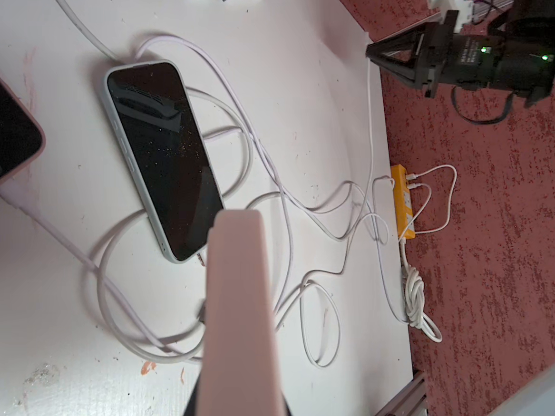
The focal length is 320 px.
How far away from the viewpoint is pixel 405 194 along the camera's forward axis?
0.774 metres

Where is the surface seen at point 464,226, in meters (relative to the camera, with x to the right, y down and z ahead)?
(0.390, 0.035, 0.738)

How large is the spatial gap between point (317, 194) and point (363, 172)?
0.633ft

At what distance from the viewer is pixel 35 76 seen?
19.0 centimetres

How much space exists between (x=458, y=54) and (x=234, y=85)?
287mm

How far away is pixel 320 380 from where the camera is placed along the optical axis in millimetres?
422

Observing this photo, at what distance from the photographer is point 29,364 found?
0.568 ft

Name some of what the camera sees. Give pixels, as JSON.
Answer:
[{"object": "charging cable", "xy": [371, 121]}]

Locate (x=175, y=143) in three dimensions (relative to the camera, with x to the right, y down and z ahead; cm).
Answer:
(-8.7, -5.1, 26.1)

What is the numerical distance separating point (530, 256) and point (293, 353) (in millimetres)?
546

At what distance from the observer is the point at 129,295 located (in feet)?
0.748

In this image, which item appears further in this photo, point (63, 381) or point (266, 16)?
point (266, 16)

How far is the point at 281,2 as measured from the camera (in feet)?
1.520

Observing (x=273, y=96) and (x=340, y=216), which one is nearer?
(x=273, y=96)

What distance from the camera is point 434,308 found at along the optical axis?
0.756m

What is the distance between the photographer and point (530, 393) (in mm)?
387

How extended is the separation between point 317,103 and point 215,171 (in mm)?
264

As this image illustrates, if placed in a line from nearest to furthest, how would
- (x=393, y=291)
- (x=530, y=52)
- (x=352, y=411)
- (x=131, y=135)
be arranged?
(x=131, y=135)
(x=530, y=52)
(x=352, y=411)
(x=393, y=291)
